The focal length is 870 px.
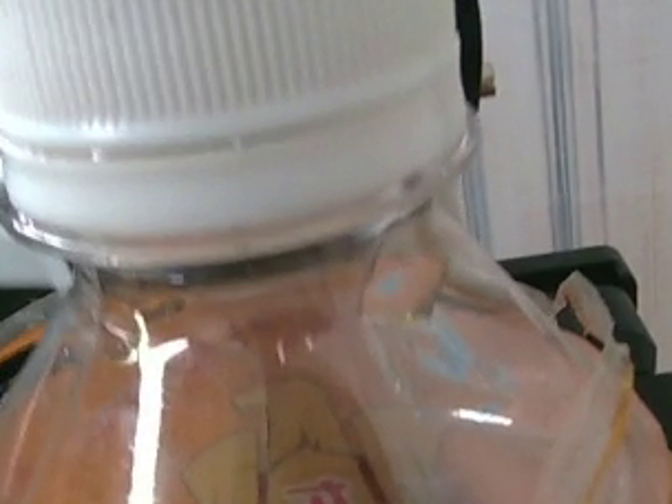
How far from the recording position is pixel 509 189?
2.360 ft

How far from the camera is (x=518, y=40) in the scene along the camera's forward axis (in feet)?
2.215

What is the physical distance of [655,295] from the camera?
74.7 centimetres

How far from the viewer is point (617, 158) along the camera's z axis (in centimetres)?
70.4

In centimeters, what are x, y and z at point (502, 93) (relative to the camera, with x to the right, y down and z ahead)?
(13.0, -12.2, 69.1)

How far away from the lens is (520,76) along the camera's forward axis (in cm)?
68.5

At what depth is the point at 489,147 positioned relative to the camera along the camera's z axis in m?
0.708

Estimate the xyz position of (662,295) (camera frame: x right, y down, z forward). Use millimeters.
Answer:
(279, 37, 746)

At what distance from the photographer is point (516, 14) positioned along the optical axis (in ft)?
2.193

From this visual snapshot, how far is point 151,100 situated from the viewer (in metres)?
0.059

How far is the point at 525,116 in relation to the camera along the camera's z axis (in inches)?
27.43

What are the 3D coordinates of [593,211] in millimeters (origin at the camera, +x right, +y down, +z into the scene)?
(212, -33, 722)
